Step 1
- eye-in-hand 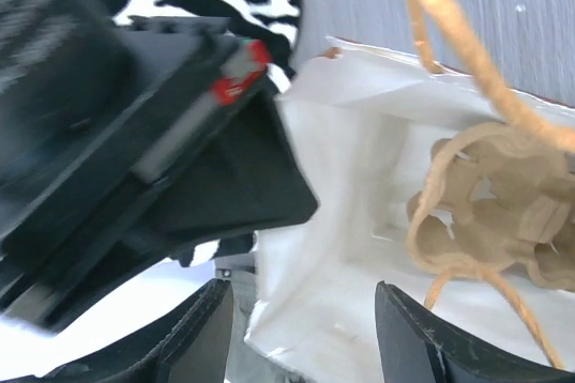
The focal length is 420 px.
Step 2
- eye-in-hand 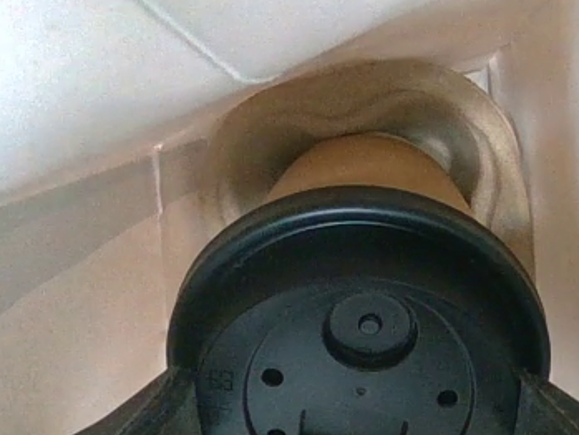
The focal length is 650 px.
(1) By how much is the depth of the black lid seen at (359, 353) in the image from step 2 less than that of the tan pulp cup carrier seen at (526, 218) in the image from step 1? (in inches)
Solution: 6 inches
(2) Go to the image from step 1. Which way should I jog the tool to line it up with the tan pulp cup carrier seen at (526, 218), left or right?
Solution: right
